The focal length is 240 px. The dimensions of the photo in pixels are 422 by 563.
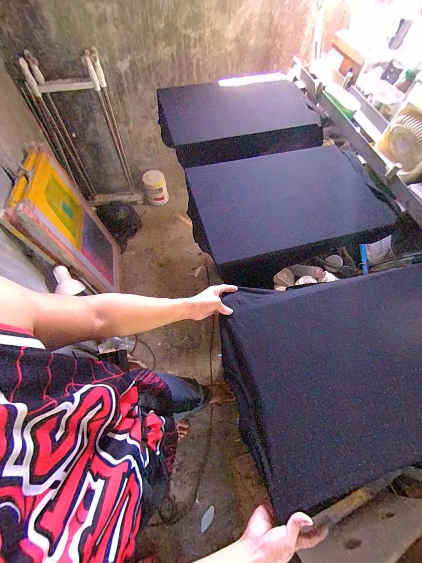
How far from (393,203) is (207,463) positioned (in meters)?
1.468

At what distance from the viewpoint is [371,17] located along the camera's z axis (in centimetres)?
108.9

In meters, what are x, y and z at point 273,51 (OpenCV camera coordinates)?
(0.449, -1.641, 1.695)

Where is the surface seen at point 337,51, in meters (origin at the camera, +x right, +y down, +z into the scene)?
(0.657, -1.188, 1.227)

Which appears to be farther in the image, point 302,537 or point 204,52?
point 204,52

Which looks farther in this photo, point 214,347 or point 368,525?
point 214,347

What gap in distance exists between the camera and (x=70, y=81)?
1067mm

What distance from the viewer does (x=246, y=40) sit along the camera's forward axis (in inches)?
62.55

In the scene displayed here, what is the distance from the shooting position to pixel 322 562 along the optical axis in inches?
32.26

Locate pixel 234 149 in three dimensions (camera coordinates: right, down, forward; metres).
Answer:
(0.100, -0.570, 1.025)

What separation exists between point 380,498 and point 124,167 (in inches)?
87.85

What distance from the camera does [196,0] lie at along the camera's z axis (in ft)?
4.804

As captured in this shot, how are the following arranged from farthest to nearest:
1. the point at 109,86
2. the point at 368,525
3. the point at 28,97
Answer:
the point at 109,86 > the point at 28,97 > the point at 368,525

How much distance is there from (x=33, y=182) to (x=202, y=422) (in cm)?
142.4

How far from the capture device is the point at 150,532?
108.9 cm

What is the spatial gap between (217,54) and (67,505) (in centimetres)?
223.9

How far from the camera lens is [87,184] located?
5.663 feet

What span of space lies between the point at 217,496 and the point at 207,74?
2629 millimetres

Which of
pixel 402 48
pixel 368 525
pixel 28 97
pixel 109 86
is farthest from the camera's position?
pixel 109 86

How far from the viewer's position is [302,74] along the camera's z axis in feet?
4.453

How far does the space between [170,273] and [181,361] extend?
0.636m

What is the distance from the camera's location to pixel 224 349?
145.7cm
